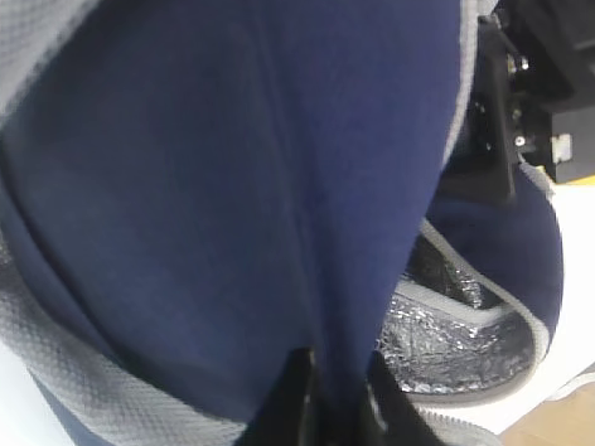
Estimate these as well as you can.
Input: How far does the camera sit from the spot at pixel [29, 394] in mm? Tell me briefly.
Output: That's 296 millimeters.
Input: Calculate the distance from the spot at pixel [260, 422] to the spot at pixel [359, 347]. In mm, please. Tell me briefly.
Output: Roughly 28 millimeters in a straight line.
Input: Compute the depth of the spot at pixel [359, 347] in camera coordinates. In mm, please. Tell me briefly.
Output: I'd say 111 millimeters.
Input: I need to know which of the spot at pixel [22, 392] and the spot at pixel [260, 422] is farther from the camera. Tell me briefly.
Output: The spot at pixel [22, 392] is deeper.
